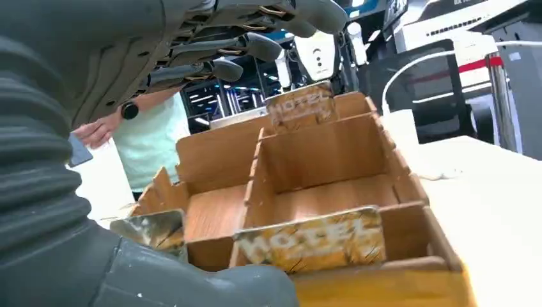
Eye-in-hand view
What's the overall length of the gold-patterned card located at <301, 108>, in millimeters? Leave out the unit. 51
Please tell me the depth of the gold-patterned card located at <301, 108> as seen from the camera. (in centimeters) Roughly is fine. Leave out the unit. 22
